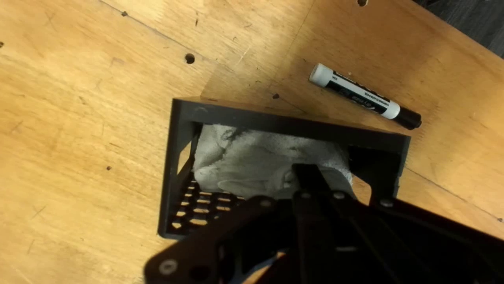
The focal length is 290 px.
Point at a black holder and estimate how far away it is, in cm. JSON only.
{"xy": [366, 143], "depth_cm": 15.6}
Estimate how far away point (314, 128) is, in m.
0.153
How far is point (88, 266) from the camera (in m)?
0.301
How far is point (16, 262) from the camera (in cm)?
29.5
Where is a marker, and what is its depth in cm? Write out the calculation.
Position in the image: (326, 78)
Opposite edges: (312, 71), (420, 125)
Apparent size = sqrt((420 - 312)^2 + (125 - 71)^2) = 121 px
Actual size ≈ 12.1 cm
Depth = focal length * actual size / apparent size = 290 * 12.1 / 121 = 29.0 cm
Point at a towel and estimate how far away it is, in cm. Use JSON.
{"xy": [245, 158], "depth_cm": 20.3}
